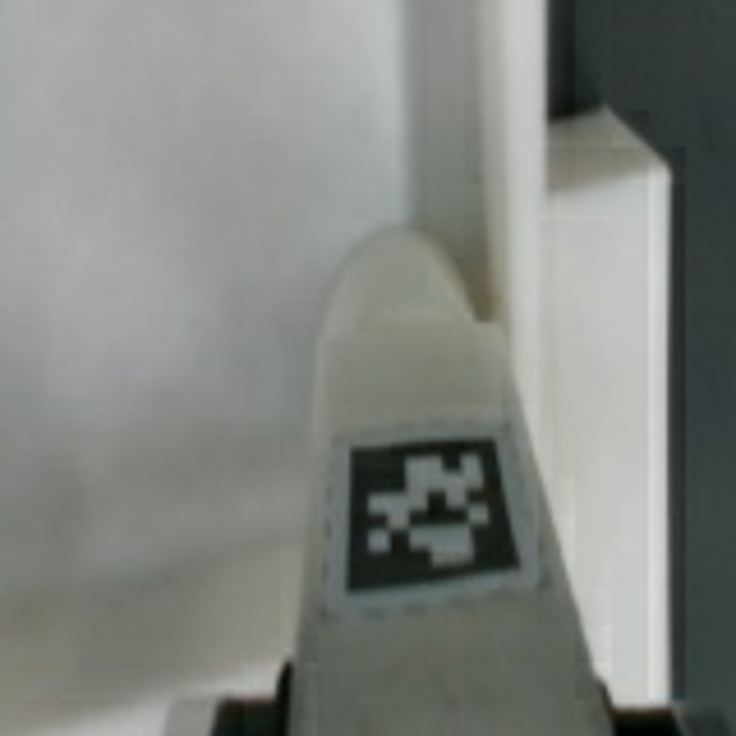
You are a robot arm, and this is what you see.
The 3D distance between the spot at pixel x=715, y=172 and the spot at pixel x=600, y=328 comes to 4.7 centimetres.
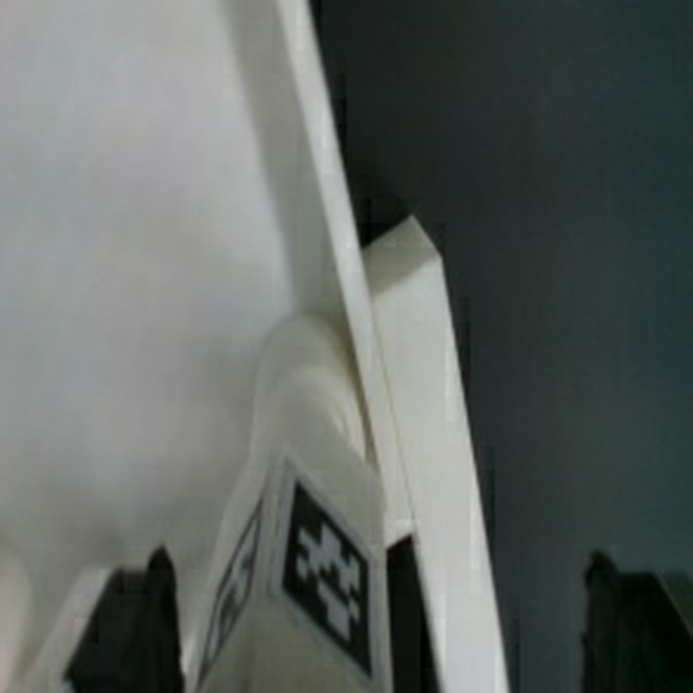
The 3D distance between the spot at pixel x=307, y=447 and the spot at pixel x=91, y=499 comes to 8.9 centimetres.
